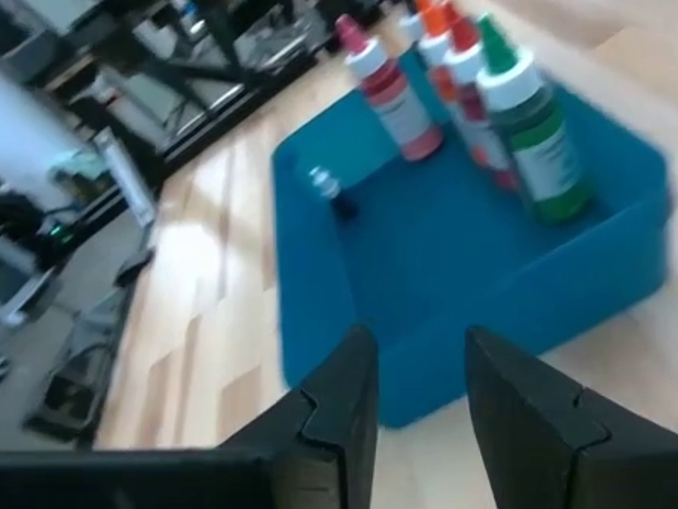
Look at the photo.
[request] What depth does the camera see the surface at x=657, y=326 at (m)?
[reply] 0.207
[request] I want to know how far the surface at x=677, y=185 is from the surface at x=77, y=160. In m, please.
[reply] 4.144
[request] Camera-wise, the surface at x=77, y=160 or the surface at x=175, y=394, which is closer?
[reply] surface at x=175, y=394
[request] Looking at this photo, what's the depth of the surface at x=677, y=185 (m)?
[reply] 0.244
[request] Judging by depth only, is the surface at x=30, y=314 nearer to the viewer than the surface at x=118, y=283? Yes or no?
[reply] No
